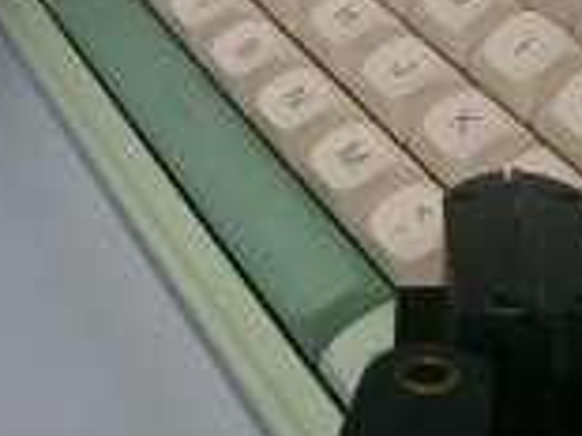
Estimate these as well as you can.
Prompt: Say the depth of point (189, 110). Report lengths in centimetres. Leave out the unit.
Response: 16.7

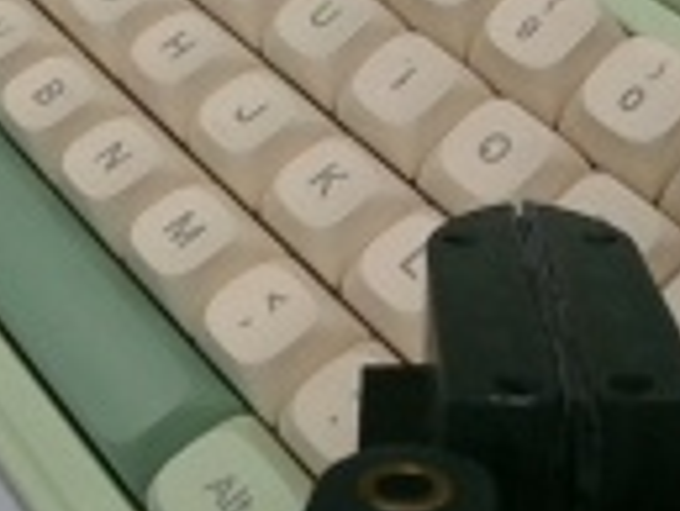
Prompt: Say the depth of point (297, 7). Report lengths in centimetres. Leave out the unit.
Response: 17.8

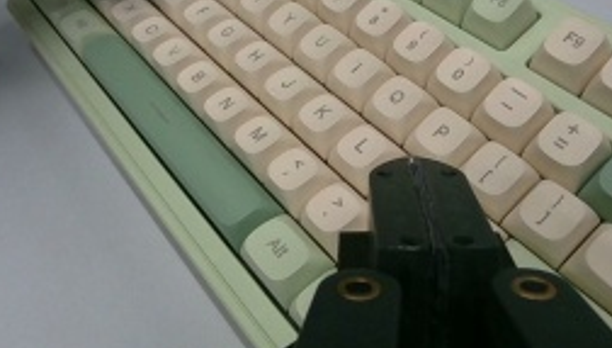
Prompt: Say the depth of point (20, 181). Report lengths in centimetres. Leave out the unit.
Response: 22.6

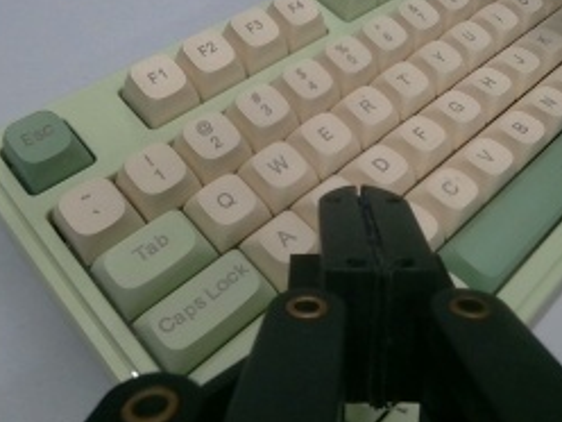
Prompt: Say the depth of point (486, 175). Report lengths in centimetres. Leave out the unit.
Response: 14.4

